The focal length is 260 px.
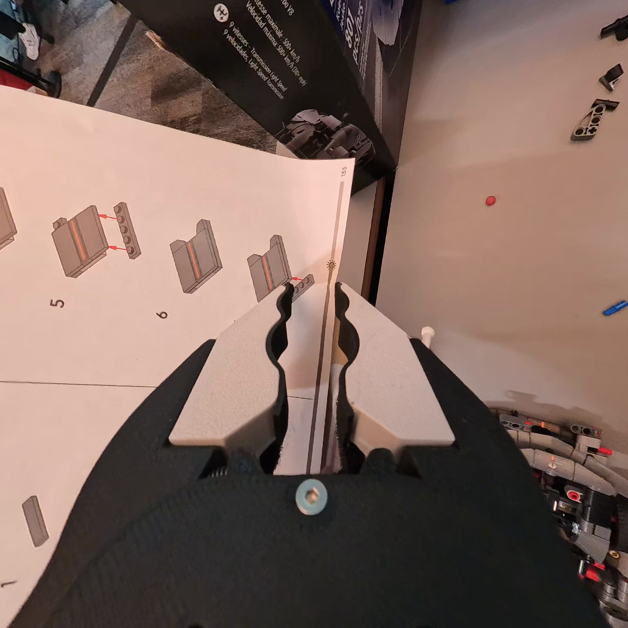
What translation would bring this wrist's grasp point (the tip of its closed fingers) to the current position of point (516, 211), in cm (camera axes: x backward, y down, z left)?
(-9.9, -8.2, -19.2)

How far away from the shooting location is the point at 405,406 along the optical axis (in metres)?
0.070

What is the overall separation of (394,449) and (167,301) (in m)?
0.125

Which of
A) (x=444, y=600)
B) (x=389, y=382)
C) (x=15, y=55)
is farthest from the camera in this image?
(x=15, y=55)

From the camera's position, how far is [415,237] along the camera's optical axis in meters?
0.296

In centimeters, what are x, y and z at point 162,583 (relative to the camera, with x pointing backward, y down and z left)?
(-4.0, 4.0, 2.3)

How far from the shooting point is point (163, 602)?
3.8cm

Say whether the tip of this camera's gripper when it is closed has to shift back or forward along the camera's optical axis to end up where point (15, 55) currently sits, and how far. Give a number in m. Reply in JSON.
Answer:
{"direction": "forward", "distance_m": 2.487}

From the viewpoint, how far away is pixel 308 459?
0.144 metres

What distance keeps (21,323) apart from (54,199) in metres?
0.059

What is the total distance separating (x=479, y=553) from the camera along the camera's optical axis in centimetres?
4.2

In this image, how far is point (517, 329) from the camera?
0.255 meters

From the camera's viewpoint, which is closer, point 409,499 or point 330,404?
point 409,499

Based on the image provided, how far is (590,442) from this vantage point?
0.219m

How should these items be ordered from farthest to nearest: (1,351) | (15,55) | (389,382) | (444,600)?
(15,55), (1,351), (389,382), (444,600)

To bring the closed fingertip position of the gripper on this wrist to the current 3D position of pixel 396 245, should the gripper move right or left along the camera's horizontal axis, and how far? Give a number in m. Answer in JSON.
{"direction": "right", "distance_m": 0.096}

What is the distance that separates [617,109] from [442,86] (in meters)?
0.146

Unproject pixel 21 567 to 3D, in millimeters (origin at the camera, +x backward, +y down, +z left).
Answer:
(-116, 111, 128)

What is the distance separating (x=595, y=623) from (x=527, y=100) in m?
0.352

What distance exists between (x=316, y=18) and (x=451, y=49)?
0.223 m

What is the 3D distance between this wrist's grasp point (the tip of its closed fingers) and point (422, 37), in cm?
33.0

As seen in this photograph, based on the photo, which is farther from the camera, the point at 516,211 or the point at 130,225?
the point at 516,211

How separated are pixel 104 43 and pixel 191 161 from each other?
120.34 inches

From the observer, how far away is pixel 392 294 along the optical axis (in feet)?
1.021

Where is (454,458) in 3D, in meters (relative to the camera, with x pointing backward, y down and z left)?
(-0.059, 0.032, -0.031)

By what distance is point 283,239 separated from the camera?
0.150 metres

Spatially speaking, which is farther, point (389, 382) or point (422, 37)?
point (422, 37)
